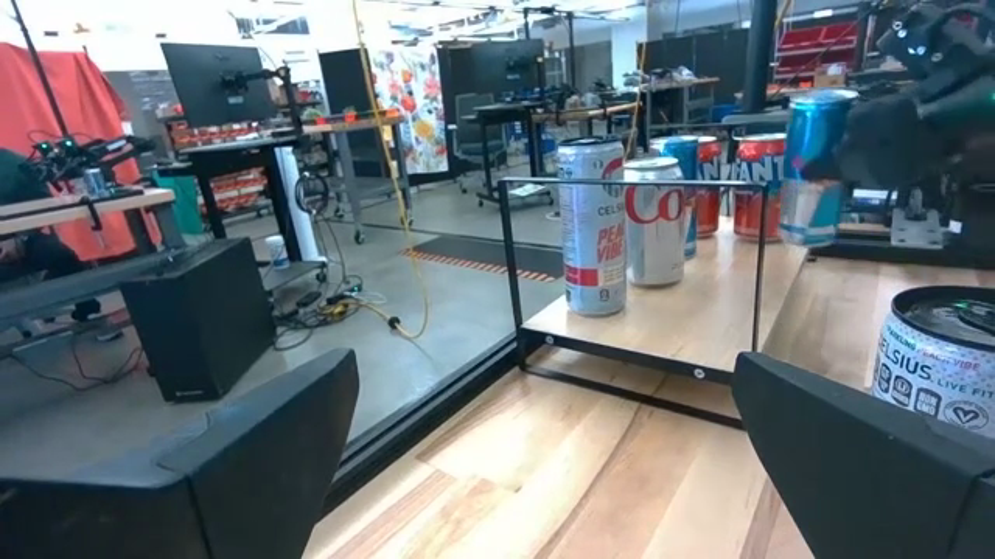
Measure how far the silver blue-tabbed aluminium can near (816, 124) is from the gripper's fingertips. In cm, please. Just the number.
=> 42.3
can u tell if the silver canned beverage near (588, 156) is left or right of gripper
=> right
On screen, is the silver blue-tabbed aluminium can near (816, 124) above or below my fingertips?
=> Above
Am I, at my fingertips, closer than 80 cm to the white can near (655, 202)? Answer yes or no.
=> Yes
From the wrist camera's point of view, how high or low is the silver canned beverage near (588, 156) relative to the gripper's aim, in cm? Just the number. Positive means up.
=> +1.2
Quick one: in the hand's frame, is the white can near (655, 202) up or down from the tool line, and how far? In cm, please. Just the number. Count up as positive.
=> -3.5
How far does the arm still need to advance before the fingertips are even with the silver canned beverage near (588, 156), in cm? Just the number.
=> 34.6
